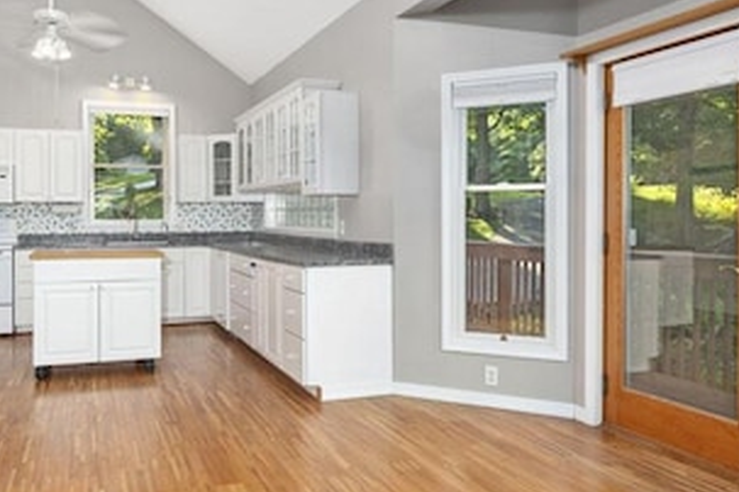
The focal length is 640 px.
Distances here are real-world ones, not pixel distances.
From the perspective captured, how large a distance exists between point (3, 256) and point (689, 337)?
609cm

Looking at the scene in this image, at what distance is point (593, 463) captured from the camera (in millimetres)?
3379

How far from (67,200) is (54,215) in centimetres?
25

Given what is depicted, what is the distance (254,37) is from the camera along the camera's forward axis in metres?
6.43

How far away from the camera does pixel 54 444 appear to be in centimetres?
328

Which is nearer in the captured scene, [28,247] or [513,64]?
[513,64]

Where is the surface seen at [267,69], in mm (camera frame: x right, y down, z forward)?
(-1213, -2025, 7091)

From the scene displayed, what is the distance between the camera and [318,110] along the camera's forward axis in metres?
4.79

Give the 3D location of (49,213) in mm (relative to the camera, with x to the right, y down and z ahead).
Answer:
(-3726, -385, 6922)

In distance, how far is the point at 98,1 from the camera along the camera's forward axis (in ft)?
23.2

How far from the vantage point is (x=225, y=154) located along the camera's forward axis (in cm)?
745

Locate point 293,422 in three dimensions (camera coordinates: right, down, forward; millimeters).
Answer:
(-483, 1050, 3828)

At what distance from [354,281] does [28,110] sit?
15.6ft

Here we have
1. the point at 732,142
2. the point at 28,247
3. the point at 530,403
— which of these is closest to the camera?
the point at 732,142

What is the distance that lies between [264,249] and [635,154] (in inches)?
131

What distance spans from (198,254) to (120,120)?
186 centimetres

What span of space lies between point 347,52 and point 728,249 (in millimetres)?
2966

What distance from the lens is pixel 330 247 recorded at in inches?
209

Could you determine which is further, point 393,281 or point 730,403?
point 393,281

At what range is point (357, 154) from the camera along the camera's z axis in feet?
16.1

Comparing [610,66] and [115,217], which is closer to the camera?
[610,66]

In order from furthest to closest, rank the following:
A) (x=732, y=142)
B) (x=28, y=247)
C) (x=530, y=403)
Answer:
(x=28, y=247), (x=530, y=403), (x=732, y=142)

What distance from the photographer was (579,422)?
404 centimetres
